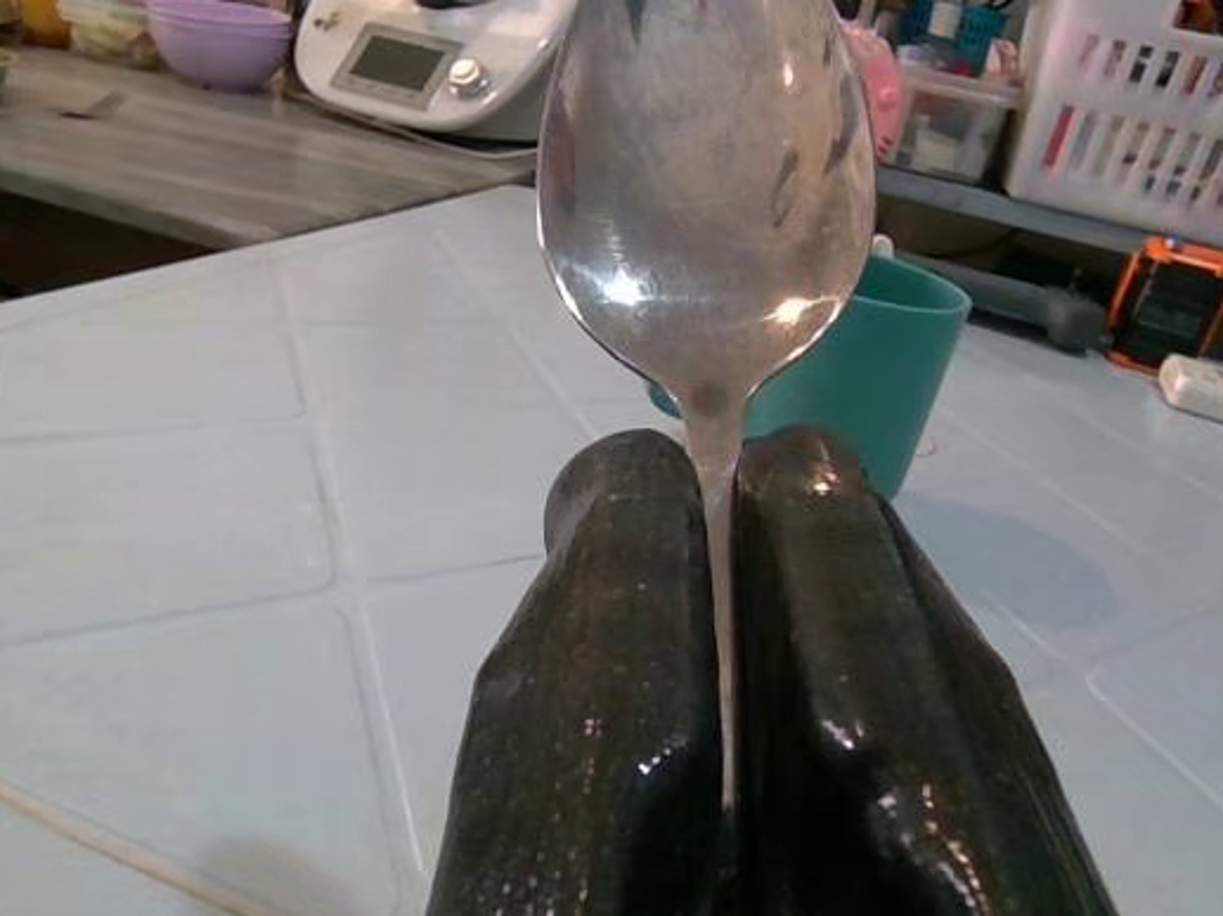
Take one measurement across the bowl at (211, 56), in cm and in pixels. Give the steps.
Actual size ≈ 6.7 cm
Opposite edges: (205, 84), (220, 19)
Size in pixels = √((220 - 205)² + (84 - 19)²) = 67 px
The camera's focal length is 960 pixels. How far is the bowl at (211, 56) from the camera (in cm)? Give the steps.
Depth = focal length × actual size / size in pixels = 960 × 6.7 / 67 = 96.0 cm
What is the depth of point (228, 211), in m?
0.61
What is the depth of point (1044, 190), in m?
0.76
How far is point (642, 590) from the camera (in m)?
0.07
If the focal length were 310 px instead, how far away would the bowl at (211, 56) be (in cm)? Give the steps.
Depth = focal length × actual size / size in pixels = 310 × 6.7 / 67 = 31.0 cm
